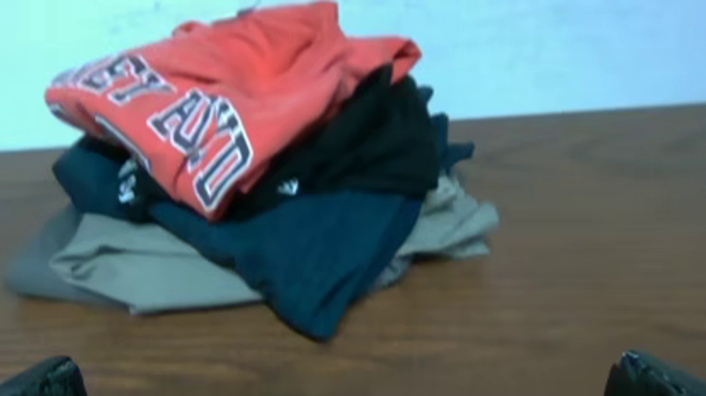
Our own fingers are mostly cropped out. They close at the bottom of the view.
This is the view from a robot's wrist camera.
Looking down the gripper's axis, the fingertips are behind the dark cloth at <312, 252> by 20.9 centimetres.
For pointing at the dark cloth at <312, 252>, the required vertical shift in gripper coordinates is down.
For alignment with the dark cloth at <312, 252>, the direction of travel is left.
